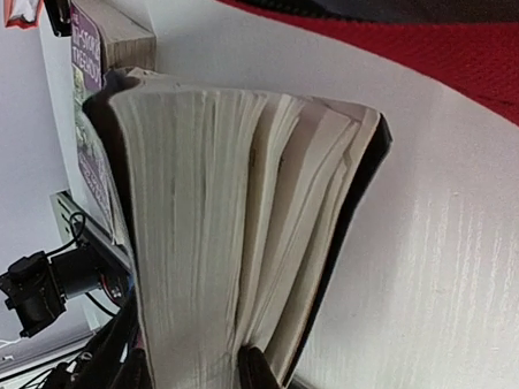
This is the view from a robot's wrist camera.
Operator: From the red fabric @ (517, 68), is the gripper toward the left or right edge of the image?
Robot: left
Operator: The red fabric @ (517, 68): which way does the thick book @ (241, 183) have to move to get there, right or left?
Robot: right
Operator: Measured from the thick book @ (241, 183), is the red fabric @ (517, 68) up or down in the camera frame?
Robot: up
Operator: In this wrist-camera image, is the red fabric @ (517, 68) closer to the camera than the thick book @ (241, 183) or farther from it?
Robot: closer
